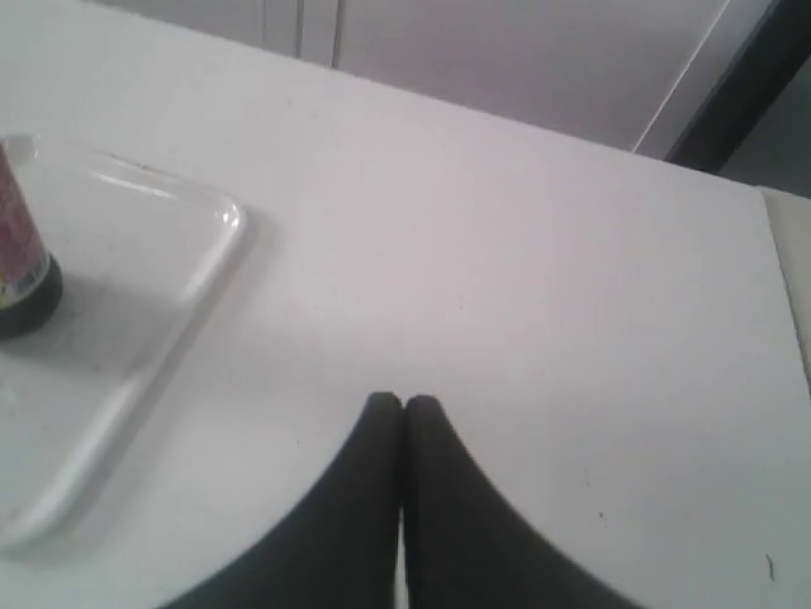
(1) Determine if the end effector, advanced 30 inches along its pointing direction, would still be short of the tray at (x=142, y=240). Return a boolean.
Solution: False
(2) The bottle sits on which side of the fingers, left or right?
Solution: Left
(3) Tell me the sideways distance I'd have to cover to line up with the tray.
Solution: Left: 7.0 inches
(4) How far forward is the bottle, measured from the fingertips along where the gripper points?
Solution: Roughly 8.9 inches
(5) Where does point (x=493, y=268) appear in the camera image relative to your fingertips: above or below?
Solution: Above
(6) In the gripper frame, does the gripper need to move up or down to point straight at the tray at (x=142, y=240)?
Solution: Down
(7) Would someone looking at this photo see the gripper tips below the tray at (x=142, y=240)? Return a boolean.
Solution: True
